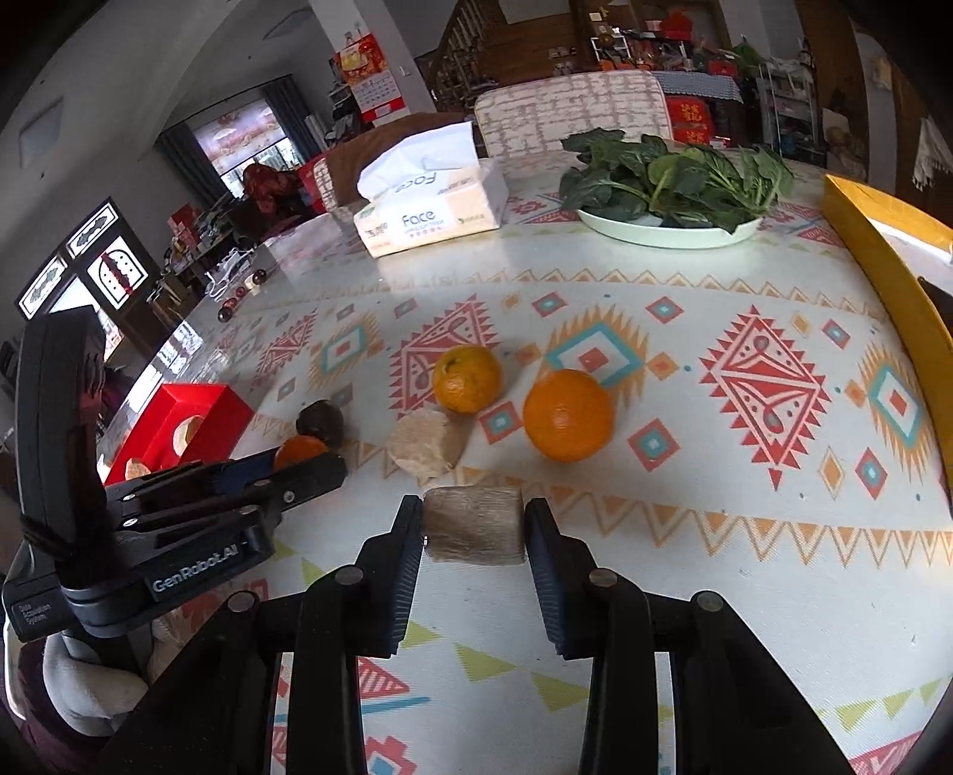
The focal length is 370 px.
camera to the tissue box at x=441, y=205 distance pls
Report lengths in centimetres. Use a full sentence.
In this image, the depth of the tissue box at x=441, y=205 is roughly 28.9 centimetres.
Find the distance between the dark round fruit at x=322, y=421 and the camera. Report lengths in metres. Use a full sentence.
The dark round fruit at x=322, y=421 is at a depth of 0.192 metres.
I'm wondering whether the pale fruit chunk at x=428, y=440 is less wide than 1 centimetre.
no
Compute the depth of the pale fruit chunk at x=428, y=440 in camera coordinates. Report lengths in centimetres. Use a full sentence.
Seen from the camera, the pale fruit chunk at x=428, y=440 lies at a depth of 15.6 centimetres.
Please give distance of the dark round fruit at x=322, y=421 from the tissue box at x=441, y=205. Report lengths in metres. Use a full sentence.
Going straight from the dark round fruit at x=322, y=421 to the tissue box at x=441, y=205 covers 0.219 metres.
